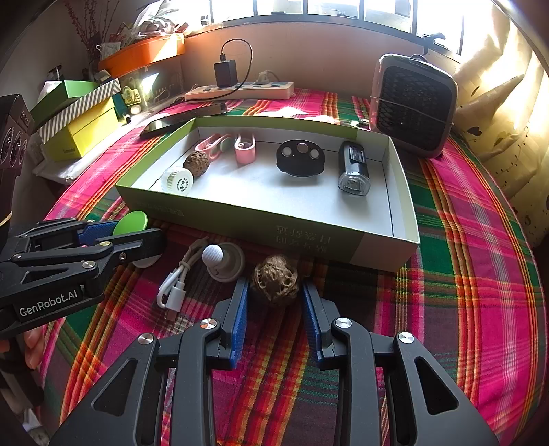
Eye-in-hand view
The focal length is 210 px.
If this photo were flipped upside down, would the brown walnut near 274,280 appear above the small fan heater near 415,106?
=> yes
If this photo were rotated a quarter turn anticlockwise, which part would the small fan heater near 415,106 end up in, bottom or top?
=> top
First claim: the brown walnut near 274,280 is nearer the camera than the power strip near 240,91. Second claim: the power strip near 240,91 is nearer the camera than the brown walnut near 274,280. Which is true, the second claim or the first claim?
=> the first claim
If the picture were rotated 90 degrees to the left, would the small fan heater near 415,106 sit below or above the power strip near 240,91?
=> above
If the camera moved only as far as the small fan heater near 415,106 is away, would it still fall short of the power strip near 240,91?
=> yes
